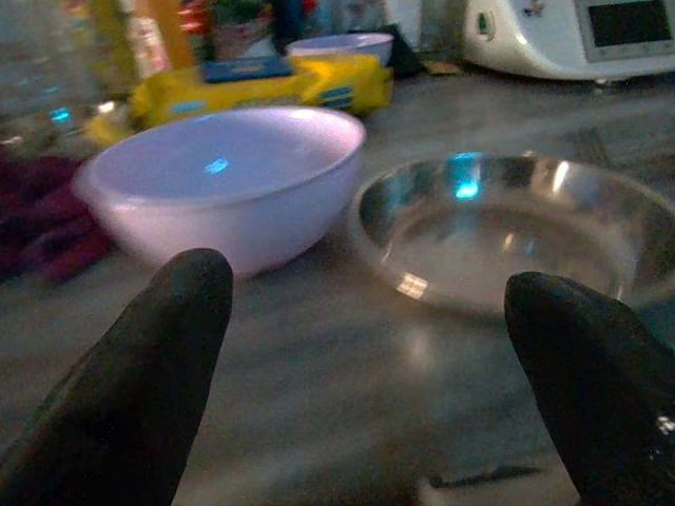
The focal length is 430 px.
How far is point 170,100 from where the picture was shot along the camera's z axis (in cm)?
36.5

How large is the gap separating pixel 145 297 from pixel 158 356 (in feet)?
0.048

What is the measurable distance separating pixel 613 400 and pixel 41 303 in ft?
0.760

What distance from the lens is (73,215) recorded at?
24.6 cm

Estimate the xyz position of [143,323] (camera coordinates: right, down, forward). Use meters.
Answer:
(-0.032, 0.011, 0.068)

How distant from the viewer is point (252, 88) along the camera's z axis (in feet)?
1.241

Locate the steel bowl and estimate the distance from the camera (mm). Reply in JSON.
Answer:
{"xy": [496, 231], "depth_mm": 222}

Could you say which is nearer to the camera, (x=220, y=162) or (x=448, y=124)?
(x=220, y=162)

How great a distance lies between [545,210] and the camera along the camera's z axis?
23.2cm

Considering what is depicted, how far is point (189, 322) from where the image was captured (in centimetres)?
7.5

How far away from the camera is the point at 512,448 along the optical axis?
0.130 metres

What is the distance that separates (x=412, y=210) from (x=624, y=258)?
10.3cm

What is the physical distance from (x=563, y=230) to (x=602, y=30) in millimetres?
369

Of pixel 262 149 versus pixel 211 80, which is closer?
pixel 262 149

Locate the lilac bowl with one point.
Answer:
(227, 180)

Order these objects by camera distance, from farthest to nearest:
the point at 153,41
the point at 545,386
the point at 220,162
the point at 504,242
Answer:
the point at 153,41, the point at 220,162, the point at 504,242, the point at 545,386

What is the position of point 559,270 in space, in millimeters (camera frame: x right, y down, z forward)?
(100, 8, 194)

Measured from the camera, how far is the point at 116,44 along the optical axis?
0.562m

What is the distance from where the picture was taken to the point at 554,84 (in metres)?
0.473
